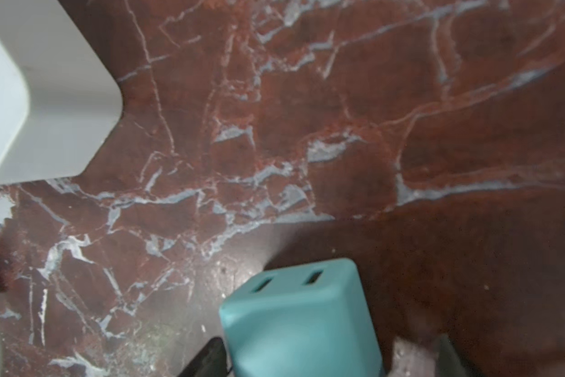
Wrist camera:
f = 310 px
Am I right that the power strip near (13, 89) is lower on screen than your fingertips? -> no
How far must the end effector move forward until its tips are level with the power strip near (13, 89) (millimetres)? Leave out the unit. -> 31
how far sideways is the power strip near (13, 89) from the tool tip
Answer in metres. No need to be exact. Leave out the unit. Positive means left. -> +0.10
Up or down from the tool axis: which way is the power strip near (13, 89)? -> up
